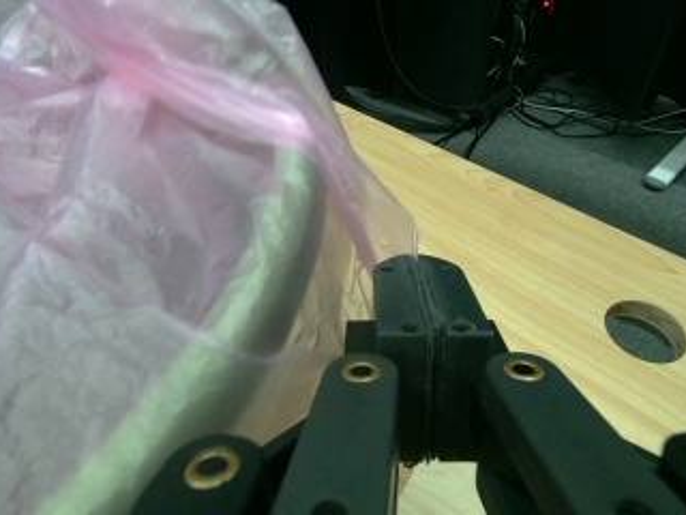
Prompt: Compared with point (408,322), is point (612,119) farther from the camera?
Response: yes

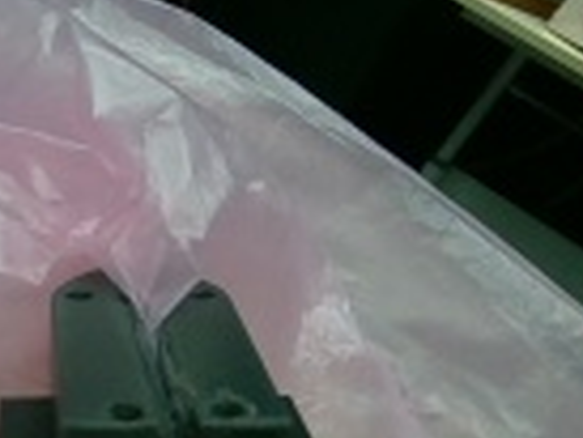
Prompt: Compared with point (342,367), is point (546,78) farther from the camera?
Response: yes

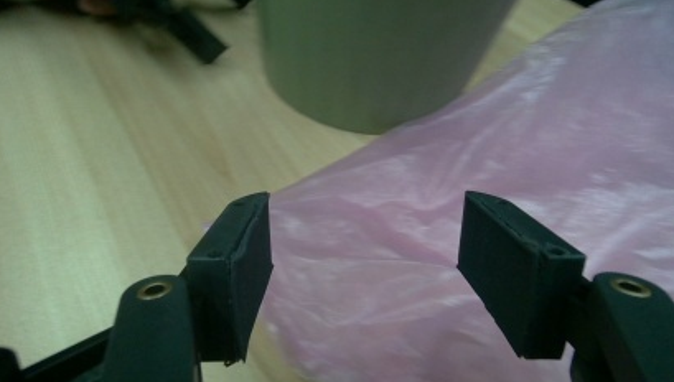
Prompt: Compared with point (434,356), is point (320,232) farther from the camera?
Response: yes

